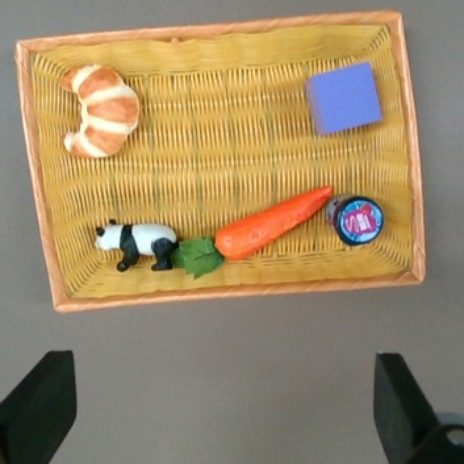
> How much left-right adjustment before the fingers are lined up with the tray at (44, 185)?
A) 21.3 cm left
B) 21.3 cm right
A) 21.3 cm left
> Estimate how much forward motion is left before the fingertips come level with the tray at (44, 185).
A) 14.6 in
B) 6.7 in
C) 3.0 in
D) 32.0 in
A) 14.6 in
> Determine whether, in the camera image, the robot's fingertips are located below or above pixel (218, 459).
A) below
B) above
B) above
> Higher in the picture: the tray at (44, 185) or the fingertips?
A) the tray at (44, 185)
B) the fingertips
A) the tray at (44, 185)
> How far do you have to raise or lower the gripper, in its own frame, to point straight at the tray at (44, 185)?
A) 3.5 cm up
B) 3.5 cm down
A) 3.5 cm up
